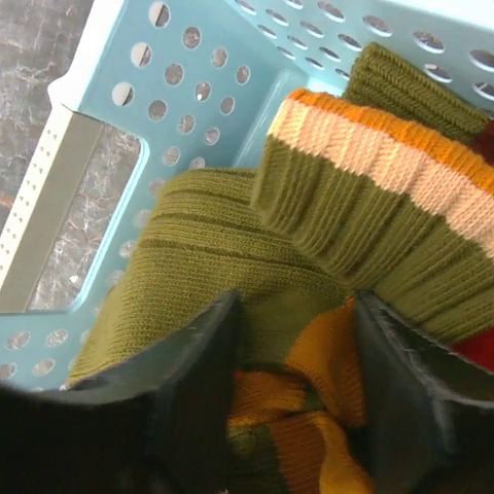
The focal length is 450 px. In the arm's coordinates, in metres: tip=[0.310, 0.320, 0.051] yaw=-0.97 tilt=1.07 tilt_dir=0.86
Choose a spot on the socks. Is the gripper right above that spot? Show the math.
Socks: pixel (423, 206)
Going straight down, the gripper lands at: (296, 298)
Offset right in the picture ≈ 0.049 m
Offset up in the picture ≈ 0.020 m
Picture right, in the arm's axes = (cos(yaw), sin(yaw)) = (cos(-0.97), sin(-0.97)) = (0.565, -0.825)
Picture up, in the arm's axes = (-sin(yaw), cos(yaw)) = (0.825, 0.565)
Move = offset right × picture right + offset up × picture up = 0.049 × (0.565, -0.825) + 0.020 × (0.825, 0.565) = (0.044, -0.029) m
New position = tip + move = (0.310, 0.320) + (0.044, -0.029) = (0.354, 0.291) m
Distance to move = √(0.044² + (-0.029)²) = 0.053 m
Lined up (within 0.02 m)? 0.053 ≥ 0.02, so no
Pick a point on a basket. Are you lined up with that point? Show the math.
Basket: pixel (104, 62)
Going straight down, the gripper lands at: (296, 298)
Offset right in the picture ≈ -0.051 m
Offset up in the picture ≈ 0.076 m
Picture right, in the arm's axes = (cos(yaw), sin(yaw)) = (cos(-0.97), sin(-0.97)) = (0.565, -0.825)
Picture up, in the arm's axes = (-sin(yaw), cos(yaw)) = (0.825, 0.565)
Move = offset right × picture right + offset up × picture up = -0.051 × (0.565, -0.825) + 0.076 × (0.825, 0.565) = (0.034, 0.085) m
New position = tip + move = (0.310, 0.320) + (0.034, 0.085) = (0.344, 0.405) m
Distance to move = √(0.034² + 0.085²) = 0.092 m
Lined up (within 0.02 m)? 0.092 ≥ 0.02, so no
